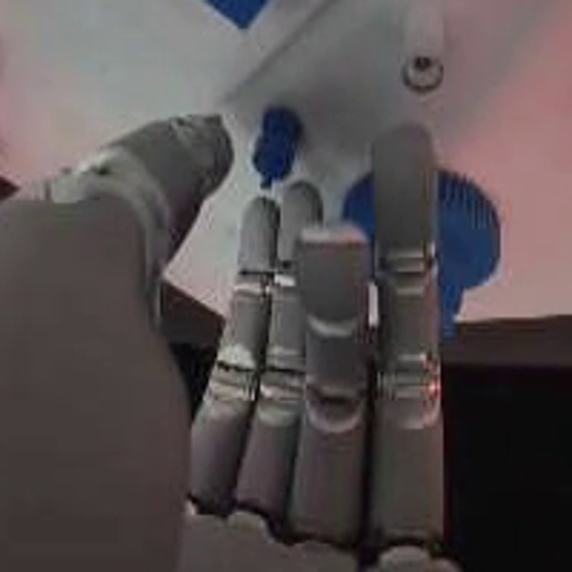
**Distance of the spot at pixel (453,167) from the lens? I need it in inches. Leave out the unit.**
4.9

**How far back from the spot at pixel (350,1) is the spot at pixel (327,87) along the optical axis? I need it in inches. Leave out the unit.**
1.0

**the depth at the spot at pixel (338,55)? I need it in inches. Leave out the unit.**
4.0

